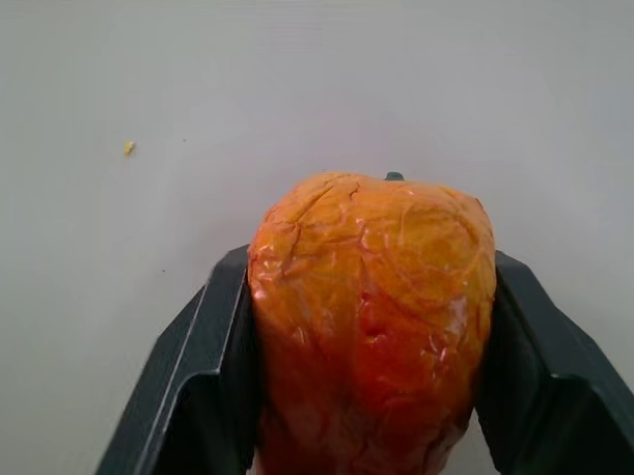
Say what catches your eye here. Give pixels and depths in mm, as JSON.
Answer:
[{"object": "red-and-yellow fruit", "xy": [368, 318], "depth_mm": 62}]

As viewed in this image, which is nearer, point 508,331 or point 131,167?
point 508,331

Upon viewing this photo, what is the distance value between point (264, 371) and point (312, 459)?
0.64 inches

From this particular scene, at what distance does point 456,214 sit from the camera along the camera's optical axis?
7.2 cm

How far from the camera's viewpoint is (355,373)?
0.202 feet

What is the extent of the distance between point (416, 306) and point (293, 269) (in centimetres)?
2.0

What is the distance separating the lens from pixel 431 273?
65 mm

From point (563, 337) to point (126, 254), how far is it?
0.106 metres

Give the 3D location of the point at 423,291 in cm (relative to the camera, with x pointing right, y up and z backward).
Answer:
(1.7, -0.8, -6.3)

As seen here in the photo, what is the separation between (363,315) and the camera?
62mm

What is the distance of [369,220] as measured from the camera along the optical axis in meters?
0.069

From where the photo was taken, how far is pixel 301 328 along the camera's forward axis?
2.50 inches

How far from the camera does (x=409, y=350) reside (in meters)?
0.061

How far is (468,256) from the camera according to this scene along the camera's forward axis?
0.067 meters

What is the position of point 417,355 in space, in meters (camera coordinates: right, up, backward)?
(0.015, -0.018, -0.061)

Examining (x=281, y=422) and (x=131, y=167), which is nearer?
(x=281, y=422)
